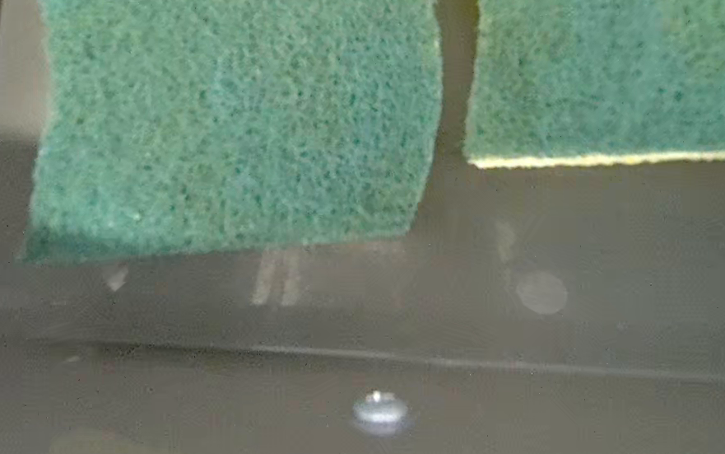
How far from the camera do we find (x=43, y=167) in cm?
10.4

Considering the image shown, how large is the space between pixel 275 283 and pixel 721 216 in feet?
0.28

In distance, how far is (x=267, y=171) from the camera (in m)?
0.10

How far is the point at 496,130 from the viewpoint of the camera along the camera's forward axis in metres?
0.10

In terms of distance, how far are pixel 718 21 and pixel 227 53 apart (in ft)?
0.28

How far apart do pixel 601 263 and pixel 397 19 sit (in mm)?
57

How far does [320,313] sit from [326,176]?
2.7 centimetres

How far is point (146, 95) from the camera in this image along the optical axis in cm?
10.1

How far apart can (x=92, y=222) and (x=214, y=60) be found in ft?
0.12

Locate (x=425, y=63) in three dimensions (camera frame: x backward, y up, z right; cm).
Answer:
(-9.8, 2.8, 1.2)

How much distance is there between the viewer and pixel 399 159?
101 mm

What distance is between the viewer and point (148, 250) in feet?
0.34

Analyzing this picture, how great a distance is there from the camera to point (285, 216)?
0.335ft

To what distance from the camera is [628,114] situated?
0.306ft

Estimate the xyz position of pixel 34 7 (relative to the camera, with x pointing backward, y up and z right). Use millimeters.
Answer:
(-122, 48, -76)

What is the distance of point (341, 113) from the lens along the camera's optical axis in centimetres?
9.9

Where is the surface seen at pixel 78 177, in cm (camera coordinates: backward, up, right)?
(-10.3, 0.9, -5.3)

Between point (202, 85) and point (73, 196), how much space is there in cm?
3.1
